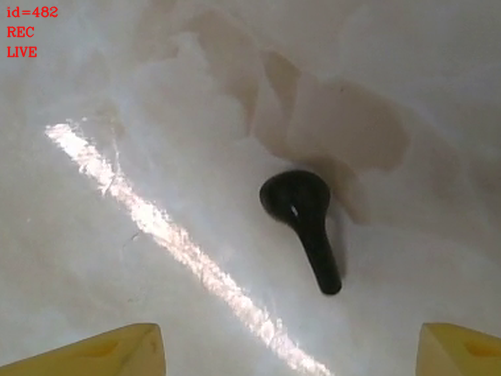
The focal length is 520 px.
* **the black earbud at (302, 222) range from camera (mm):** 120
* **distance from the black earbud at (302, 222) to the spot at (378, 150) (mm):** 25
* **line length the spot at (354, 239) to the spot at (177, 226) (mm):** 46
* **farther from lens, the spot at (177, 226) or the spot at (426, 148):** spot at (177, 226)
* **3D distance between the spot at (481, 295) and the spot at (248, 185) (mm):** 63
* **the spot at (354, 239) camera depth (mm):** 128
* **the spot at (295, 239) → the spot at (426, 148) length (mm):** 39
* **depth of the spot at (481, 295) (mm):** 123
